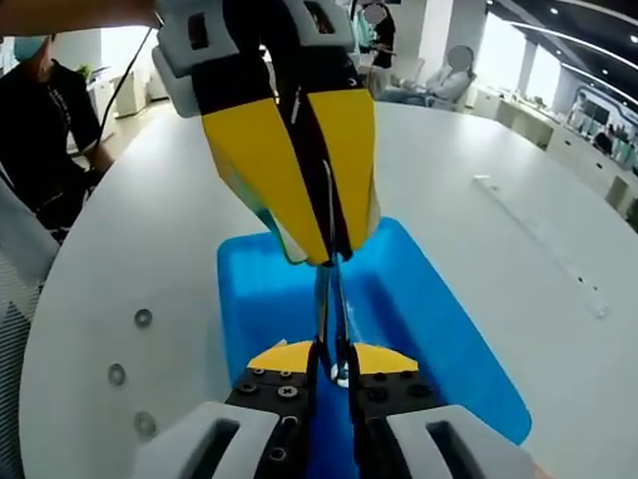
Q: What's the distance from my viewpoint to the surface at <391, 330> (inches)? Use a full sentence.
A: From the lens, the surface at <391, 330> is about 6.7 inches away.
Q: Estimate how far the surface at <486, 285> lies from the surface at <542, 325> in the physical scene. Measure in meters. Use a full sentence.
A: The straight-line distance between the surface at <542, 325> and the surface at <486, 285> is 0.071 meters.
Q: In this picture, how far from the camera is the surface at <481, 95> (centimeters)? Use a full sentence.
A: Measured from the camera, the surface at <481, 95> is 236.3 centimeters away.
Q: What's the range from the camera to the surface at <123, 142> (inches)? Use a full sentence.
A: From where the picture was taken, the surface at <123, 142> is about 82.9 inches away.
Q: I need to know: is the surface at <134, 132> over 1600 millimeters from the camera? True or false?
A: True
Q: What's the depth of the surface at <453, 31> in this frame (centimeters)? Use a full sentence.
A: From the lens, the surface at <453, 31> is about 257.6 centimeters away.
